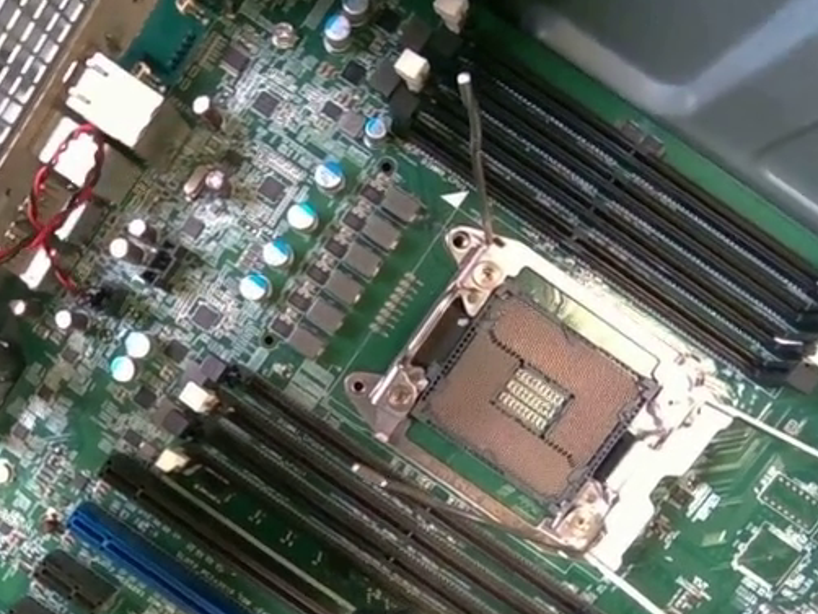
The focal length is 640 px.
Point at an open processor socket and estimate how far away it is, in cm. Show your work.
Pixel: (528, 388)
Edges: (490, 470), (610, 293)
Apparent size = √((610 − 490)² + (470 − 293)²) = 214 px
True size ≈ 6.7 cm
Distance from the camera = focal length × true size / apparent size = 640 × 6.7 / 214 = 20.0 cm
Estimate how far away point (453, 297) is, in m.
0.20
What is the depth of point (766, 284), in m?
0.19
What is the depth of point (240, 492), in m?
0.20
